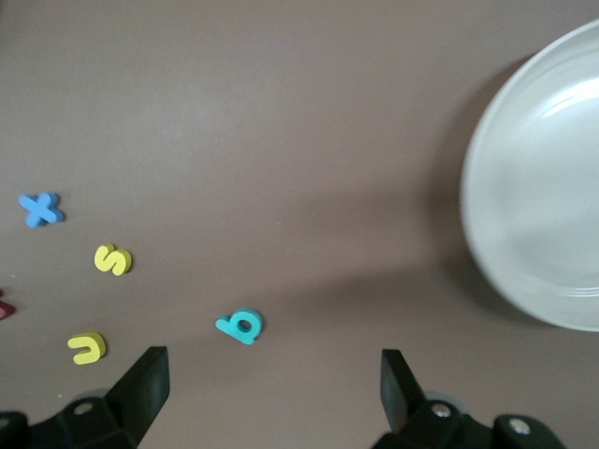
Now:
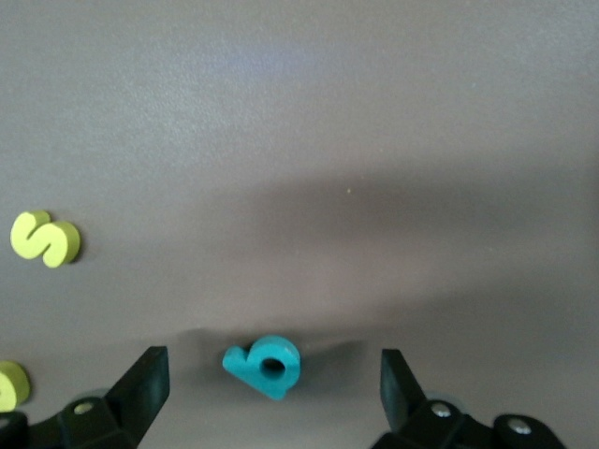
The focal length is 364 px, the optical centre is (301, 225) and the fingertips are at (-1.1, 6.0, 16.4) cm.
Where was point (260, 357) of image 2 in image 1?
[237, 320]
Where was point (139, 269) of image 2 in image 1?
[166, 274]
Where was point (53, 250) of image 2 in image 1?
[118, 266]
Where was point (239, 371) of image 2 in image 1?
[224, 328]
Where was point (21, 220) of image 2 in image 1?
[100, 250]
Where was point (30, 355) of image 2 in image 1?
[105, 328]
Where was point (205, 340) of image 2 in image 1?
[205, 312]
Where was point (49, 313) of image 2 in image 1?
[115, 302]
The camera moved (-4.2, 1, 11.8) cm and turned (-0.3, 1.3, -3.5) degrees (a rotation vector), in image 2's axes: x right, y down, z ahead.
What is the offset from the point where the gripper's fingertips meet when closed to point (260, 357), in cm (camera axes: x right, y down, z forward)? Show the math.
In image 1: (237, 320)
Lens distortion: small
Corrected for the turn = (237, 320) rotated by (0.3, -1.3, 3.5) degrees = (223, 314)
Parallax in y = 314 − 357 = -43 px
Pixels from centre = 314 − 225 = 89 px
Depth = (focal length × move down − pixels from centre × move ahead) ÷ parallax = (364 × 1 − 89 × 11.8) ÷ (-43) = (364 − 1050.2) ÷ (-43) = -686.2 ÷ (-43) = 16.0 cm
Right of the camera = (x − centre x) × depth ÷ focal length = (260 − 301) × 16.0 ÷ 364 = -1.8 cm
Down from the camera = (y − centre y) × depth ÷ focal length = (357 − 225) × 16.0 ÷ 364 = 5.8 cm
Offset = (right, down, depth) − fingertips = (-1.8, 5.8, 16.0) − (-1.1, 6.0, 16.4) = (-0.7, -0.2, -0.4) cm
Between the fingers? yes
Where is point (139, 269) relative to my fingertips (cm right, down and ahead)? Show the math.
In image 1: (166, 274)
Lens distortion: small, but the parallax is too slight for a reliable depth
Depth by eye ≈ 15.9 cm
Right of the camera = (x − centre x) × depth ÷ focal length = (139 − 301) × 15.9 ÷ 364 = -7.1 cm
Down from the camera = (y − centre y) × depth ÷ focal length = (269 − 225) × 15.9 ÷ 364 = 1.9 cm
Offset = (right, down, depth) − fingertips = (-7.1, 1.9, 15.9) − (-1.1, 6.0, 16.4) = (-6.0, -4.1, -0.5) cm
Between the fingers? no
